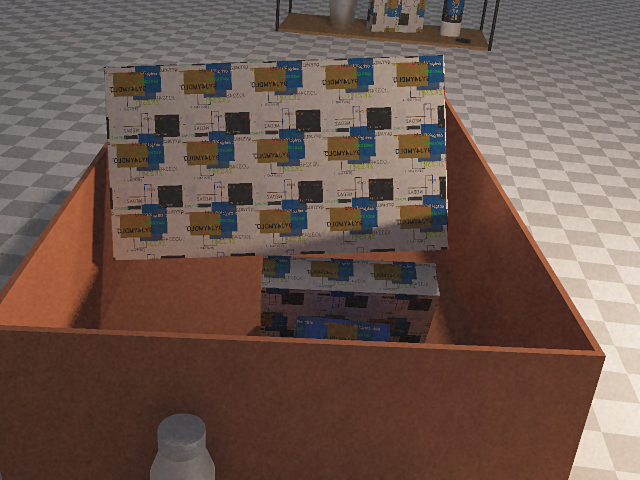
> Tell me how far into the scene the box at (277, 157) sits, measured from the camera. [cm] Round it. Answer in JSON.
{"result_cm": 68}
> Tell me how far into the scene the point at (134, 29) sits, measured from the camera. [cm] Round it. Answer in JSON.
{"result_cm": 200}
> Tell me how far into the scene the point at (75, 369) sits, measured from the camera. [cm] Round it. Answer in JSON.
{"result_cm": 46}
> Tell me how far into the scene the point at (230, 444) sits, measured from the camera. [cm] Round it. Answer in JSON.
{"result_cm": 50}
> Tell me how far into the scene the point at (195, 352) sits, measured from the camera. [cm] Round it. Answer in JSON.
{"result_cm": 46}
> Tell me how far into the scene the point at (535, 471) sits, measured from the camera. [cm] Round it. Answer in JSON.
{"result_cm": 51}
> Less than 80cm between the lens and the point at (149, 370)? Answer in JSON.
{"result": true}
